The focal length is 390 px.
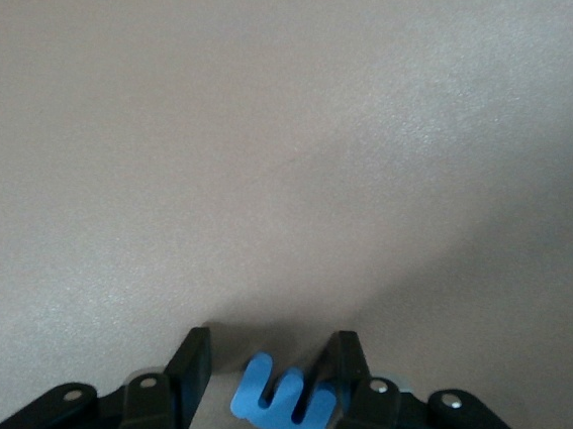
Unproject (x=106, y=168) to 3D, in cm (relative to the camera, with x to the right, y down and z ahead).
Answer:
(-7.4, -1.9, 16.4)

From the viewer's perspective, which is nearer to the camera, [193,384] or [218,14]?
[193,384]

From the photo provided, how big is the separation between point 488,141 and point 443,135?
18 mm

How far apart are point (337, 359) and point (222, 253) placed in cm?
6.2

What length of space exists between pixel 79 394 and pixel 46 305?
0.070 meters

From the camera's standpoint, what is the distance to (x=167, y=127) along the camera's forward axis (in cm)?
16.3

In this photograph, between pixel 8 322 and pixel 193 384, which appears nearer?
pixel 193 384

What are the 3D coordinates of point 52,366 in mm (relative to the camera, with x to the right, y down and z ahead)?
(-95, 62, 161)

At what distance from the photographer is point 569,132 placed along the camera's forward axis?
0.501ft

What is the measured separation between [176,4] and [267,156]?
0.076 meters

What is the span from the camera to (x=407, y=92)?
0.157 metres

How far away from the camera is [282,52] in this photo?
0.530 ft

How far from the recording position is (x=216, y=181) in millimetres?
161

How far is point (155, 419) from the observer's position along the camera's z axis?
0.092m

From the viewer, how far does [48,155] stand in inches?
6.51

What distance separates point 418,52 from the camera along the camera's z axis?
15.8 cm

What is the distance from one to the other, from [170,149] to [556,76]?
160 millimetres

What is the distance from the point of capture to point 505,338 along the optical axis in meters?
0.151

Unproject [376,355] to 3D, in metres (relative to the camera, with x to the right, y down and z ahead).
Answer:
(0.036, 0.056, 0.154)

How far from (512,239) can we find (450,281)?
0.030m
